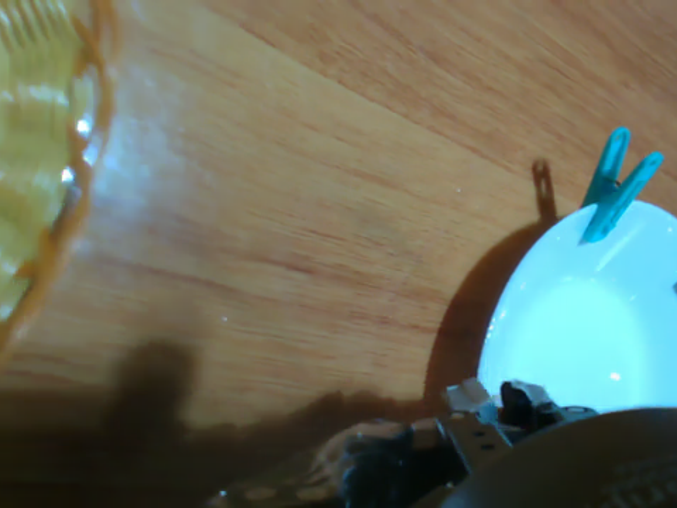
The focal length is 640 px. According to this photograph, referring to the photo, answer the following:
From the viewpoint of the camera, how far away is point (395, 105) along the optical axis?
0.262 meters

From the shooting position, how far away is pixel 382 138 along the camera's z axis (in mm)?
259

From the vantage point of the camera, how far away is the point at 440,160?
27.0 centimetres

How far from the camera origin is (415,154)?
265mm

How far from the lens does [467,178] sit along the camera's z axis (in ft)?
0.904

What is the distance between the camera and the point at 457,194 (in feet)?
0.897

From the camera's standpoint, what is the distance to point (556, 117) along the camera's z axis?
0.305m
